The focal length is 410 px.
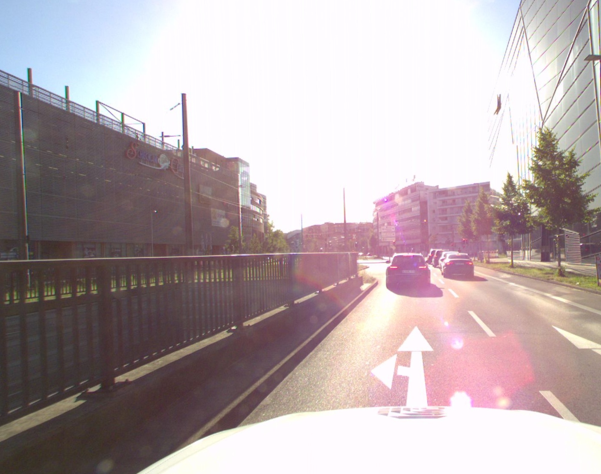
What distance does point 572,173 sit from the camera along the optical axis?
694 inches

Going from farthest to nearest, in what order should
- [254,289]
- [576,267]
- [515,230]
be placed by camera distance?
[515,230], [576,267], [254,289]

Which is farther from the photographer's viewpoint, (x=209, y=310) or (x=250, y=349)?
(x=250, y=349)

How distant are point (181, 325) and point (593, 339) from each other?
20.6 ft

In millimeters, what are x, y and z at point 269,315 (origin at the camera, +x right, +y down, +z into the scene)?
(-435, 1296, 7227)

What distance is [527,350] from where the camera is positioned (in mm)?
5691

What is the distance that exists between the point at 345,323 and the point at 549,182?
14.5 metres

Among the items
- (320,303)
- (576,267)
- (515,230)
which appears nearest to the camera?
(320,303)

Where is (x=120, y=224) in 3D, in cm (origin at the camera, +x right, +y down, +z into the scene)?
(-2656, -182, 7391)

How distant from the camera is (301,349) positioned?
6.21 metres

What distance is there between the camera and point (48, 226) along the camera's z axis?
62.0 m

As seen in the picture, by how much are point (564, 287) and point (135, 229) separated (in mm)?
73716

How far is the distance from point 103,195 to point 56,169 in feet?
27.7

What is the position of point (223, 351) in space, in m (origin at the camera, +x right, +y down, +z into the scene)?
(-0.82, 1.33, 5.15)

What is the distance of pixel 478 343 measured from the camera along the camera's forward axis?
6.29 metres

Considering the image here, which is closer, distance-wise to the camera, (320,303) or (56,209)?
(320,303)

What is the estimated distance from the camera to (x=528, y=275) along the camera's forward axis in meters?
20.4

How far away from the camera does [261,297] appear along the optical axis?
6791 millimetres

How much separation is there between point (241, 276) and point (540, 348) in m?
4.59

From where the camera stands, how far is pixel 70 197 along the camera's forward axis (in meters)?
65.7

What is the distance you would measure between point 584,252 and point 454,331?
23362 mm

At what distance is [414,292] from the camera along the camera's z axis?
578 inches

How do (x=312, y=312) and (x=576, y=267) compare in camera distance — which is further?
(x=576, y=267)
